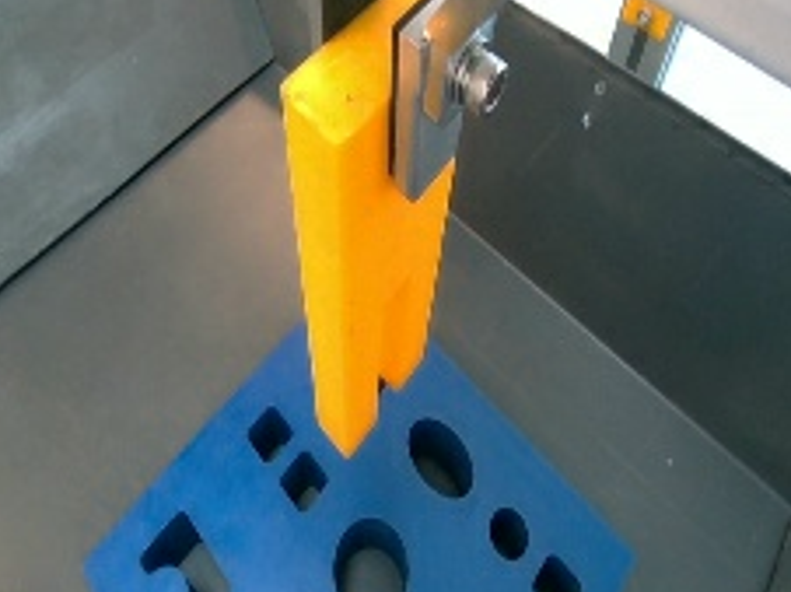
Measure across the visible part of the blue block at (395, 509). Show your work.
True size ≈ 27.5 cm
Edge pixels: (134, 509), (589, 509)
Apparent size = 589 − 134 = 455 px
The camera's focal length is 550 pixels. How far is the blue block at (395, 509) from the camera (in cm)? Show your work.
Depth = focal length × true size / apparent size = 550 × 27.5 / 455 = 33.2 cm
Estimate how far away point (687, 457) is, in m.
0.389
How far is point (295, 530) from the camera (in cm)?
32.3
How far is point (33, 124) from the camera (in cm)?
47.5
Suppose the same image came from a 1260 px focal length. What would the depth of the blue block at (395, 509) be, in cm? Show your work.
Depth = focal length × true size / apparent size = 1260 × 27.5 / 455 = 76.2 cm
